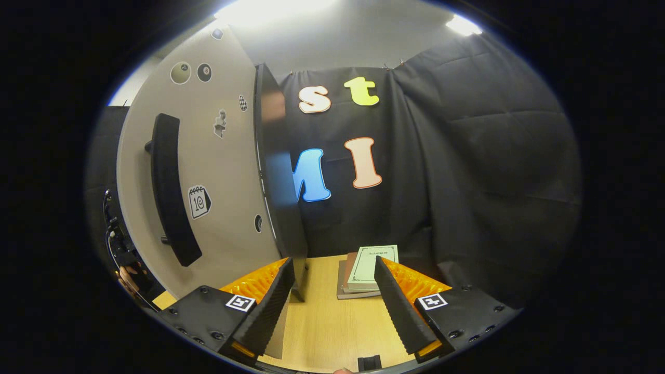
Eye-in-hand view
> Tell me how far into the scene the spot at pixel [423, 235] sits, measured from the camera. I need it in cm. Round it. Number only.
80
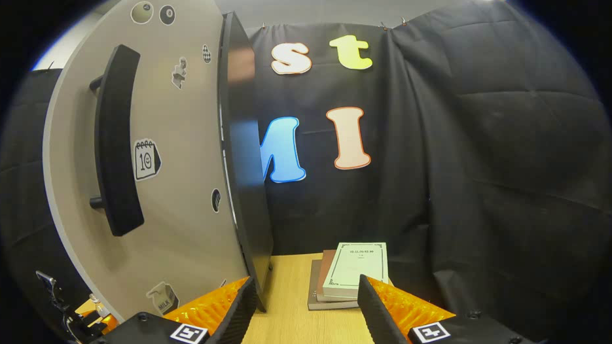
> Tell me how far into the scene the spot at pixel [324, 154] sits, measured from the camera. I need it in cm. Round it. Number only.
86
